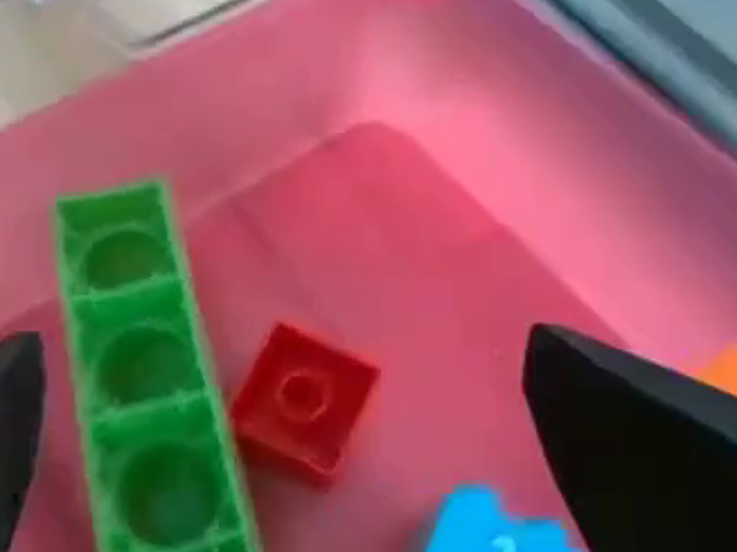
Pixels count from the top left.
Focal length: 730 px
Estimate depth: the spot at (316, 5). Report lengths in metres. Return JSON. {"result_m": 0.209}
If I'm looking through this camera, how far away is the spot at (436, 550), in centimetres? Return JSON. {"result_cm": 16.7}
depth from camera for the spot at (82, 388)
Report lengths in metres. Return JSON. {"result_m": 0.162}
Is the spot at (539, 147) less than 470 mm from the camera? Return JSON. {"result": true}
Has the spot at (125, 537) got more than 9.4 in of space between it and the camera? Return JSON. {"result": false}
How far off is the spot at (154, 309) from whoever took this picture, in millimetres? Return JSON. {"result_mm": 179}
